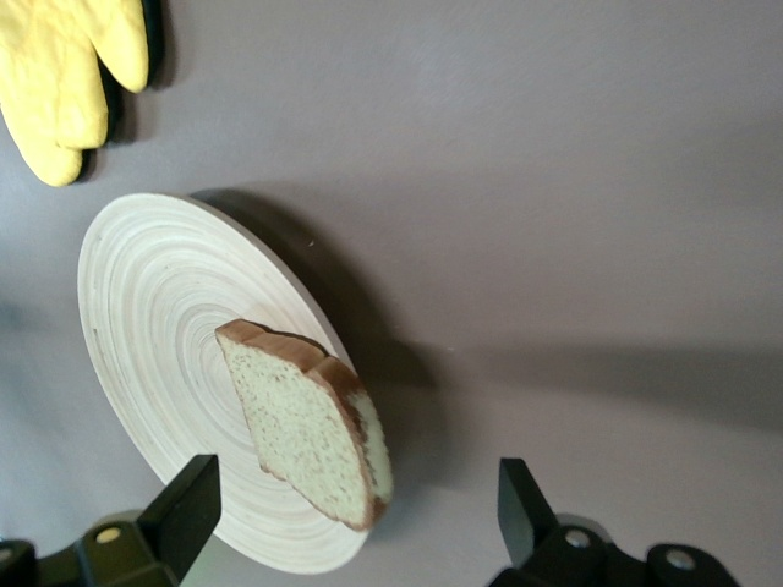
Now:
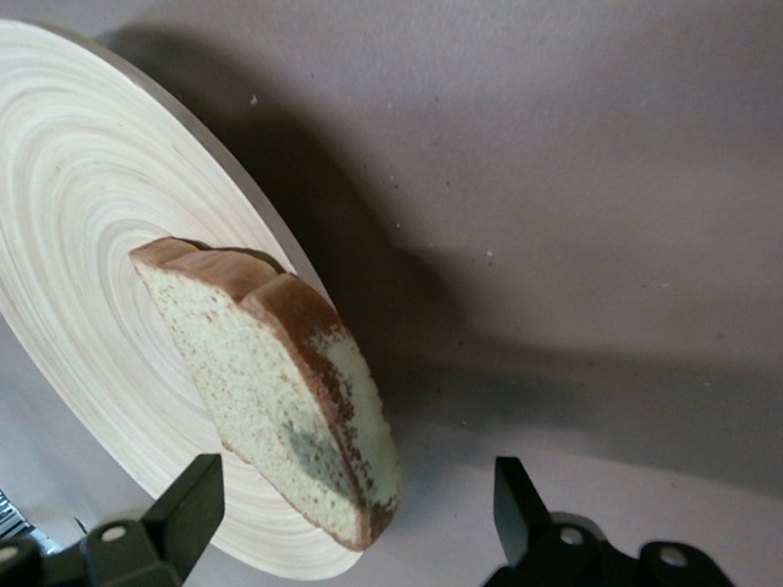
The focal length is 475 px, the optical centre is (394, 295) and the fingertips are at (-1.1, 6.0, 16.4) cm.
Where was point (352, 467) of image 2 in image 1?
[365, 472]
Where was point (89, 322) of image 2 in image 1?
[159, 371]
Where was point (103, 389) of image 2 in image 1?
[160, 423]
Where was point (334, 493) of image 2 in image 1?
[351, 490]
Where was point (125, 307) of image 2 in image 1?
[191, 362]
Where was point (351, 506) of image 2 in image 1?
[362, 499]
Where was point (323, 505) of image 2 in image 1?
[342, 501]
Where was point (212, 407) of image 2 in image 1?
[259, 439]
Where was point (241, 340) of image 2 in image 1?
[301, 394]
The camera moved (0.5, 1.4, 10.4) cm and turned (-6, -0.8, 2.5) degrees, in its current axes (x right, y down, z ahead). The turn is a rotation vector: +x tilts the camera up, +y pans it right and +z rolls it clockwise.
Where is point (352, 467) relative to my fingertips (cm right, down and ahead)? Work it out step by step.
In image 1: (365, 472)
Lens distortion: small
Without the rotation = (365, 472) rotated by (6, 0.8, -2.5) degrees = (379, 418)
Shift in y = 418 - 467 = -49 px
Pixels from centre = 418 - 295 = 123 px
Depth = (focal length × move down - pixels from centre × move ahead) / shift = (475 × 1.4 - 123 × 10.4) / (-49) = (665 - 1279.2) / (-49) = -614.2 / (-49) = 12.5 cm
Right of the camera = (x - centre x) × depth / focal length = (352 - 394) × 12.5 / 475 = -1.1 cm
Down from the camera = (y - centre y) × depth / focal length = (467 - 295) × 12.5 / 475 = 4.5 cm
From the fingertips = (right, down, depth) - fingertips = (-1.1, 4.5, 12.5) - (-1.1, 6.0, 16.4) = (0.0, -1.5, -3.9) cm
Between the fingers? no
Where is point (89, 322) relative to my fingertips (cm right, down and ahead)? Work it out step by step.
In image 1: (159, 371)
Lens distortion: small
Without the rotation = (159, 371) rotated by (6, 0.8, -2.5) degrees = (172, 330)
Shift in x = 172 - 89 = 83 px
Pixels from centre = 172 - 394 = -222 px
Depth = (focal length × move right - pixels from centre × move ahead) / shift = (475 × 0.5 - (-222) × 10.4) / 83 = (237.5 - (-2308.8)) / 83 = 2546.3 / 83 = 30.7 cm
Right of the camera ≈ -19.9 cm
Down from the camera ≈ 1.7 cm
From the fingertips = (right, down, depth) - fingertips = (-19.9, 1.7, 30.7) - (-1.1, 6.0, 16.4) = (-18.8, -4.3, 14.3) cm
Between the fingers? no
